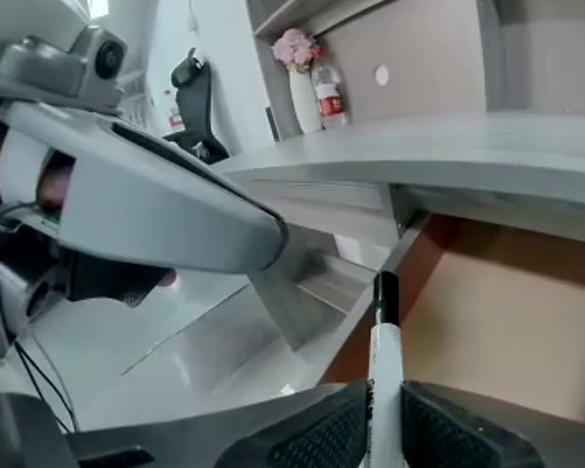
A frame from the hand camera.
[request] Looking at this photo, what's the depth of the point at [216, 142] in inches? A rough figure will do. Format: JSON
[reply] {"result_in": 62}
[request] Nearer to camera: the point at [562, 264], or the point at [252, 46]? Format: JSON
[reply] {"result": "point at [562, 264]"}
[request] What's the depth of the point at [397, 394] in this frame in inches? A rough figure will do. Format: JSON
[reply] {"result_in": 4}
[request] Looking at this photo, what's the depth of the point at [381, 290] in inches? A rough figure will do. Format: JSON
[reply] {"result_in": 5}
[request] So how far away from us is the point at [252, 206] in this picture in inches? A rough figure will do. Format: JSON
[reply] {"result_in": 4}
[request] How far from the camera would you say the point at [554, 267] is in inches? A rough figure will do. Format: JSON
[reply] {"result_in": 5}
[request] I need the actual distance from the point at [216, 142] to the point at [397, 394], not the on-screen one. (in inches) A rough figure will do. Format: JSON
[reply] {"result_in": 66}
